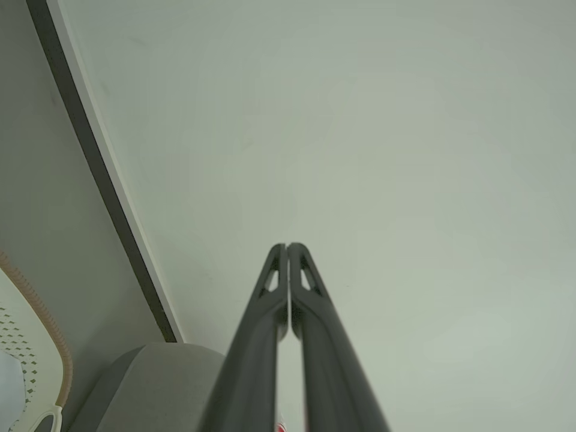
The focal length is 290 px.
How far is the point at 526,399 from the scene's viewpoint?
3.267 ft

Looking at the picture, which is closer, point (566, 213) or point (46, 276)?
point (46, 276)

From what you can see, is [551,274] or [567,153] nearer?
[567,153]

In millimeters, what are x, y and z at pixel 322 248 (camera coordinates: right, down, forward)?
(88, 81, 737)

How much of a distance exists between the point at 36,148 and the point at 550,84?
37.57 inches

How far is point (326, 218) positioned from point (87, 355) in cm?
61.7

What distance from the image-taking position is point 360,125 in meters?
0.595

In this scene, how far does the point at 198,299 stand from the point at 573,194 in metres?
0.956

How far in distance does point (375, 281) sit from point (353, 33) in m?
0.570

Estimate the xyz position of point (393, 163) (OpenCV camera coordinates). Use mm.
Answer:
(223, -111, 628)

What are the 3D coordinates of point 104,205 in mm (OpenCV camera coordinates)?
(-444, -26, 697)

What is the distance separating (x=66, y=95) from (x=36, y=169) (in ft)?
0.565

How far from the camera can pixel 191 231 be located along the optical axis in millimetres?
733

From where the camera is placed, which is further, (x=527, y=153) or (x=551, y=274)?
(x=551, y=274)

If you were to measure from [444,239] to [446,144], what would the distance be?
23.3 cm

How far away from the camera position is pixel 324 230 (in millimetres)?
713

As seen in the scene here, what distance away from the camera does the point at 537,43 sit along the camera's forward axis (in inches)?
20.10

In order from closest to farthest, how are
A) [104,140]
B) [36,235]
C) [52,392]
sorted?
[52,392], [36,235], [104,140]

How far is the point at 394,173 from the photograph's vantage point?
0.638 metres

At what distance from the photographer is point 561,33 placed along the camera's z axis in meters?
0.500

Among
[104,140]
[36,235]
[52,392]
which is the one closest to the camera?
[52,392]

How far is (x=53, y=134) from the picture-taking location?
55.8 centimetres

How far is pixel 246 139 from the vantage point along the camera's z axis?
24.30 inches
